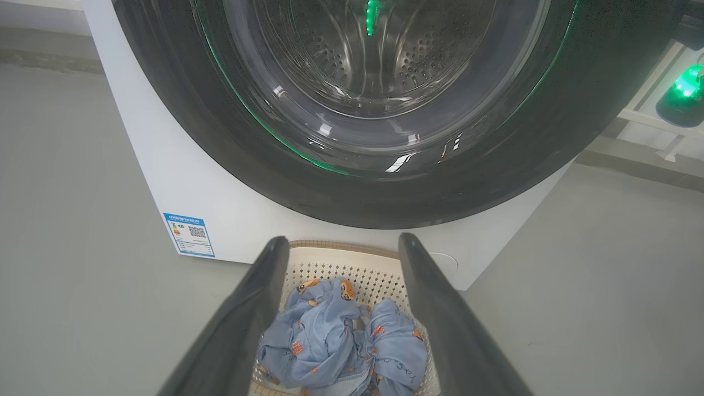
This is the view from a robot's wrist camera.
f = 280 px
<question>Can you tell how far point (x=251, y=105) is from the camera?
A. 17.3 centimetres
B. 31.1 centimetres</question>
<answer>B</answer>
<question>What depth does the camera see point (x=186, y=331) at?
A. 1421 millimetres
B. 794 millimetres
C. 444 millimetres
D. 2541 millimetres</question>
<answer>C</answer>
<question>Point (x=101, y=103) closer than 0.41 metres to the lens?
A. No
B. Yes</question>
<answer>A</answer>
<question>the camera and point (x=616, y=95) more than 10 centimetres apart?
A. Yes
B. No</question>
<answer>A</answer>
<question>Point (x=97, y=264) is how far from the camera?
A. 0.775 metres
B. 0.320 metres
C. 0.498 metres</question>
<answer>C</answer>
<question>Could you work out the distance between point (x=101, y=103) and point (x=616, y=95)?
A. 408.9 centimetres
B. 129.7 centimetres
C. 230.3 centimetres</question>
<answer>B</answer>
